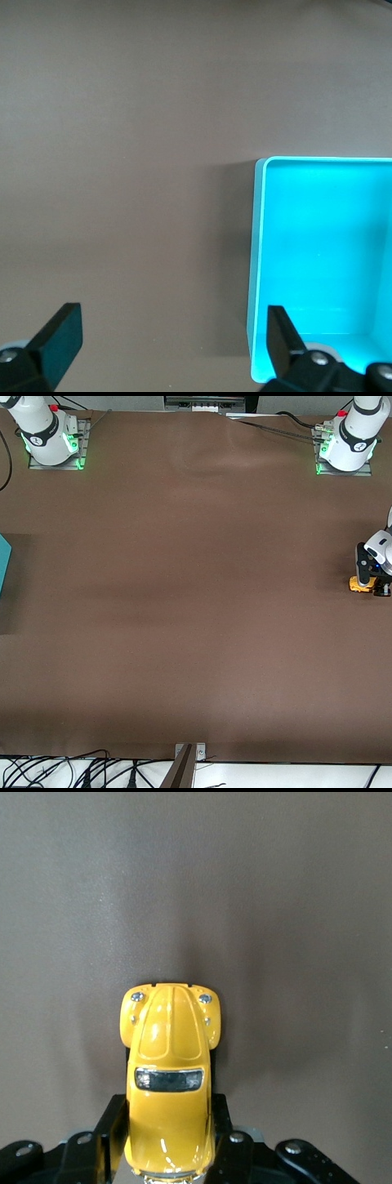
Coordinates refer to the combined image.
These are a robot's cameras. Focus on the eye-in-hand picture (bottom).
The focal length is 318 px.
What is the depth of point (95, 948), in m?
0.153
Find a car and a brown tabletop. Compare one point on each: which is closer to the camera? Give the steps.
Car: at (171, 1074), depth ≈ 13.1 cm
Brown tabletop: at (316, 914), depth ≈ 15.1 cm
Depths: 13.1 < 15.1
Answer: car
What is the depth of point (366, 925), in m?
0.153
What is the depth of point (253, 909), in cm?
15.0
